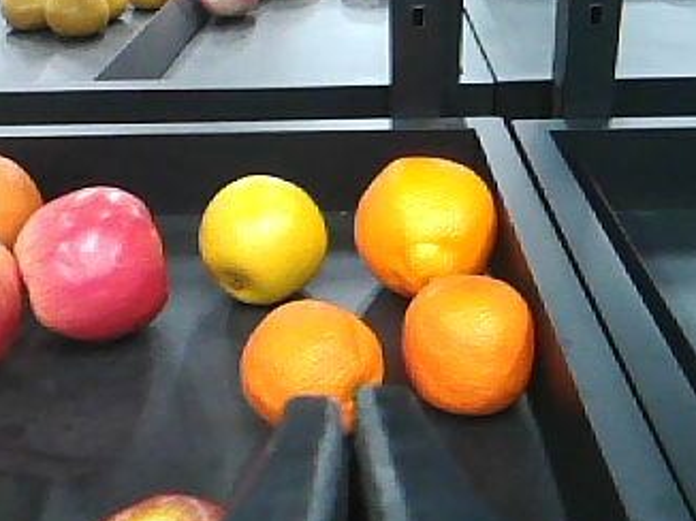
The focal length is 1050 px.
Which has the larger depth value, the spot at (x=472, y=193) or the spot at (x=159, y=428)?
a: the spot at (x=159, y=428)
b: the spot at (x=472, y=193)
b

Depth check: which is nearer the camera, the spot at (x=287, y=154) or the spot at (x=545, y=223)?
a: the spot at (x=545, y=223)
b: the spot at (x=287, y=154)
a

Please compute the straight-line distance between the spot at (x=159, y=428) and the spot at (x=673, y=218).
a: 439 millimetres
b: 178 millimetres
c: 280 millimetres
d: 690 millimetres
a

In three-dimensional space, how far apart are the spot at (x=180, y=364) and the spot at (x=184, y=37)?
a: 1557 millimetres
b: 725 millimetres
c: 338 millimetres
b

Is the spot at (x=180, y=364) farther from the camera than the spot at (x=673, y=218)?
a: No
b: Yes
a

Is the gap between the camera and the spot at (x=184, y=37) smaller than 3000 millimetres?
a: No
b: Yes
b

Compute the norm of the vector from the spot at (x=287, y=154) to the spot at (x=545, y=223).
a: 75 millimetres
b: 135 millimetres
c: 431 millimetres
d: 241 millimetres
d

